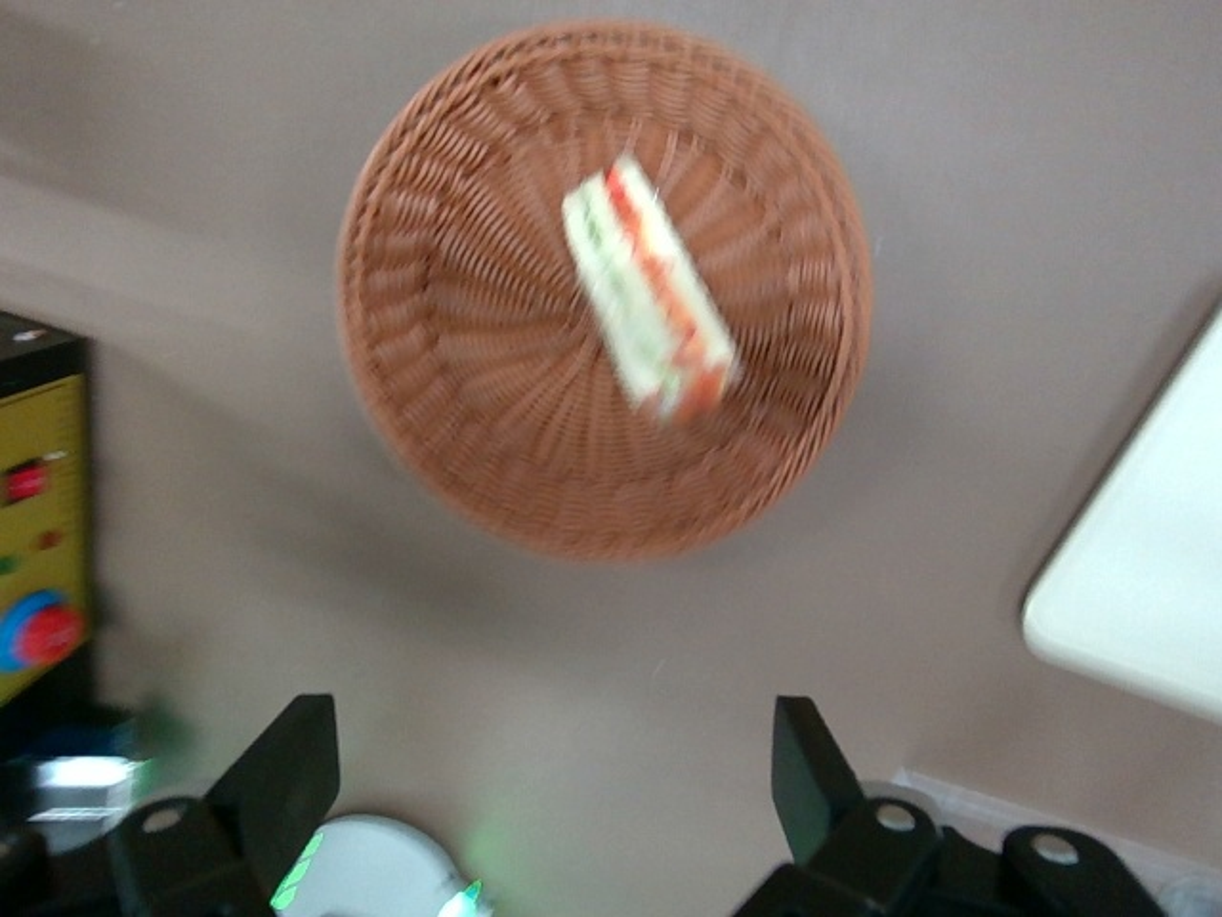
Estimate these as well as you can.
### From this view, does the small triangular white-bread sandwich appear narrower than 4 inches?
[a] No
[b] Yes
b

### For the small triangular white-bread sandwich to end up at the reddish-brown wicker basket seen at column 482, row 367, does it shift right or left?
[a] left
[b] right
a

